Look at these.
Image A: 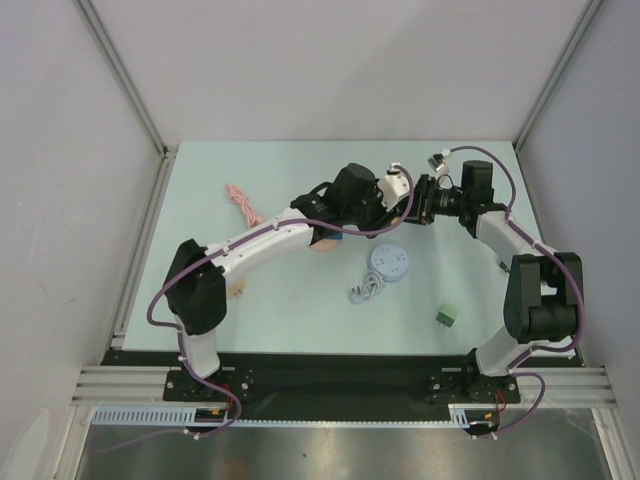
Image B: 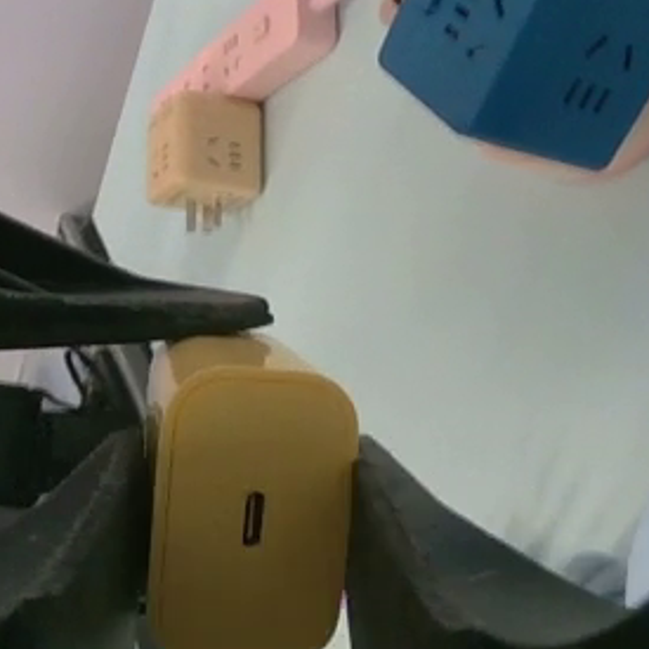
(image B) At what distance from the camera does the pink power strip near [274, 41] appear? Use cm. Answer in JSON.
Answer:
{"answer_cm": 51.1}
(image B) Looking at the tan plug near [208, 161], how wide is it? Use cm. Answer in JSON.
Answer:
{"answer_cm": 7.3}
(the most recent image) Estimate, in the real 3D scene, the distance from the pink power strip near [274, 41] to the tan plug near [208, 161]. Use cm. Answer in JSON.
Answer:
{"answer_cm": 8.0}
